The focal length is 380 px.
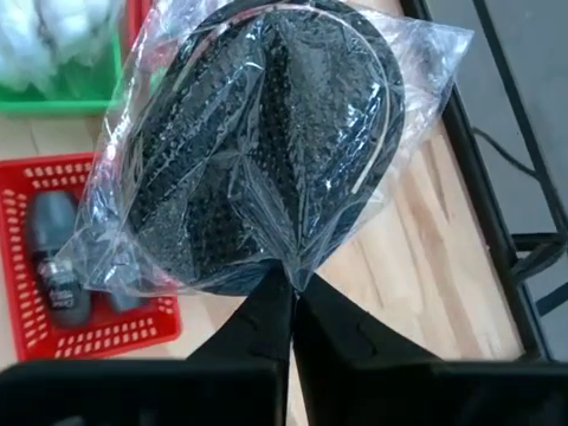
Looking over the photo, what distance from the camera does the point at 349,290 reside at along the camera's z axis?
1.385ft

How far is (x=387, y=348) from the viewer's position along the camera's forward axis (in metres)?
0.06

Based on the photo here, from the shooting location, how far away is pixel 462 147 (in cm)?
49.7

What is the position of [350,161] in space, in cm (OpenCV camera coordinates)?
(1.7, -1.3, 10.2)

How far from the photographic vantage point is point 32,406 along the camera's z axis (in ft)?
0.11

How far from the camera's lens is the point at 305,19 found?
10.6 centimetres

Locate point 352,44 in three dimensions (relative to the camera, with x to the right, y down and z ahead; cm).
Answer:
(1.8, -4.6, 10.6)

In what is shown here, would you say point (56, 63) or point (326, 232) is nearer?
point (326, 232)

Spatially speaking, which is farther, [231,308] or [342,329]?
[231,308]

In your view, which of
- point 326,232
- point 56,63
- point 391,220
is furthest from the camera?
point 391,220

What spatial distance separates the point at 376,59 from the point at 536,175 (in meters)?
2.13

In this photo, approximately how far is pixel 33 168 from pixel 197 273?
0.23m

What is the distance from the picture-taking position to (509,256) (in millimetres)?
499

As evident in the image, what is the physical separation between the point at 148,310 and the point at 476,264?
398 millimetres

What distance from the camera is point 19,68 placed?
266mm

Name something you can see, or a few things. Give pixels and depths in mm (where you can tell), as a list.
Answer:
- red basket [15, 320]: 249 mm
- green basket [30, 101]

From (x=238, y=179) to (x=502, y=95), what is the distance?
2.13 metres

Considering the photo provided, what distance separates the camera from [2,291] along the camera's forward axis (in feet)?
0.96
